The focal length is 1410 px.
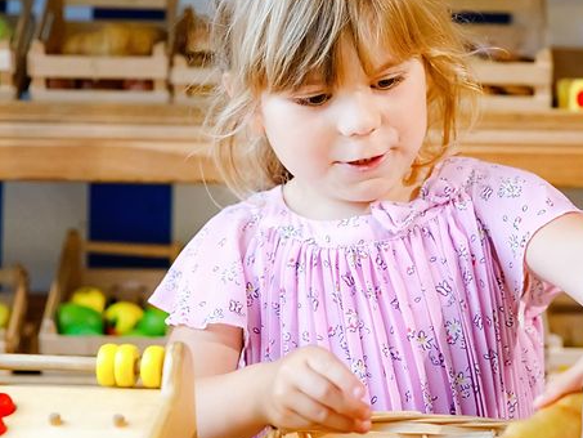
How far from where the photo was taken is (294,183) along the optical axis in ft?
4.61

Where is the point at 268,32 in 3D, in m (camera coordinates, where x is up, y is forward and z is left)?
(0.16, 1.18, 0.02)

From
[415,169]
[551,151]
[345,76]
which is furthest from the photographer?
[551,151]

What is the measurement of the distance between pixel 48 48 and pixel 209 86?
0.98ft

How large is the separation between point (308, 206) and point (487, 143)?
36.8 inches

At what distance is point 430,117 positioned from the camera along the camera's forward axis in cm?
141

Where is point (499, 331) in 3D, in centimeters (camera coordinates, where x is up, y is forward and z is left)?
(-11, 137, -20)

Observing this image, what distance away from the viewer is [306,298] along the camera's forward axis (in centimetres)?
136

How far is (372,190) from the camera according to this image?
125cm

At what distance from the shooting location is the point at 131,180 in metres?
2.31

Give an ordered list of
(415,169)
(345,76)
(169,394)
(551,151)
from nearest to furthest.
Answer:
(169,394), (345,76), (415,169), (551,151)

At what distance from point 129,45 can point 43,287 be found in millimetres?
604

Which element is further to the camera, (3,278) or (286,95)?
(3,278)

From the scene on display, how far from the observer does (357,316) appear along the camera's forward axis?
135 centimetres

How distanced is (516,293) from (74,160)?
112 centimetres

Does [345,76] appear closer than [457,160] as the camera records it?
Yes

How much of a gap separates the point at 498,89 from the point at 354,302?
3.56 ft

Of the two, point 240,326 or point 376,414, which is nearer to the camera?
point 376,414

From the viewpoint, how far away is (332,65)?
1.16m

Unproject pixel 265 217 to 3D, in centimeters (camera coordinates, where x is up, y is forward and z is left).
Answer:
(0, 139, 3)

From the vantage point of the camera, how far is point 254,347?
54.1 inches

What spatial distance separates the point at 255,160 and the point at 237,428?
0.43 m

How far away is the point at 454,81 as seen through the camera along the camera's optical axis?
1.34 metres
